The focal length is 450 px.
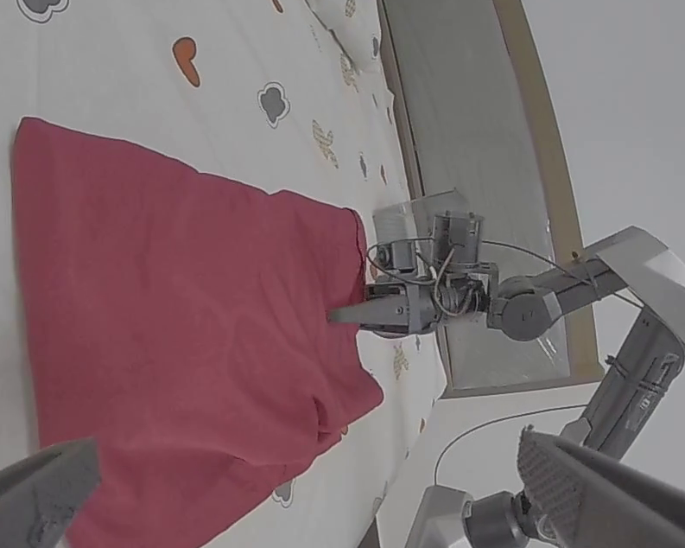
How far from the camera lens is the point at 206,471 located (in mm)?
250

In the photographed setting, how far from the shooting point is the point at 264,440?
0.25 metres

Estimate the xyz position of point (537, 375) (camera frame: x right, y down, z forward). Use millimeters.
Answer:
(501, 265, 1110)

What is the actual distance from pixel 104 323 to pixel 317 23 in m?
0.64

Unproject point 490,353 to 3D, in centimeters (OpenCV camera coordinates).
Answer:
(38.6, 20.9, 115.4)

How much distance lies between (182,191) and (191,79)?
0.14 metres

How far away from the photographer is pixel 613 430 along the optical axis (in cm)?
44.4

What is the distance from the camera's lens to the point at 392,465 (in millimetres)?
684

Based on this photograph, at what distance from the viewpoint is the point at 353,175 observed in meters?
0.71

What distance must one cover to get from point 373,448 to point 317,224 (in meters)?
0.38

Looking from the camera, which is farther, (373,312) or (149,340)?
(373,312)

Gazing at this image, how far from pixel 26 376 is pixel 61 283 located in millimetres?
50

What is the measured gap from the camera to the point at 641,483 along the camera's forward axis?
65 millimetres

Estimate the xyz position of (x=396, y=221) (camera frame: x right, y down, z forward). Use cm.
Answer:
(9.3, -8.9, 77.2)

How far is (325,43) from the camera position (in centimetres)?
67.0

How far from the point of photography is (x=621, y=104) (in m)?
1.11

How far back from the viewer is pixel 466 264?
44.9cm

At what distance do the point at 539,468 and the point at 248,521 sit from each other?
295 mm

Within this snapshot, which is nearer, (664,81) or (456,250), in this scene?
(456,250)

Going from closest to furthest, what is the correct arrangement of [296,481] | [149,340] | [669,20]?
[149,340] < [296,481] < [669,20]

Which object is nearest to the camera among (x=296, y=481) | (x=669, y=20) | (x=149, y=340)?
(x=149, y=340)

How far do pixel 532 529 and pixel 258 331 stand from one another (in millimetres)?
496

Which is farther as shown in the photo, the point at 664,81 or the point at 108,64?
the point at 664,81
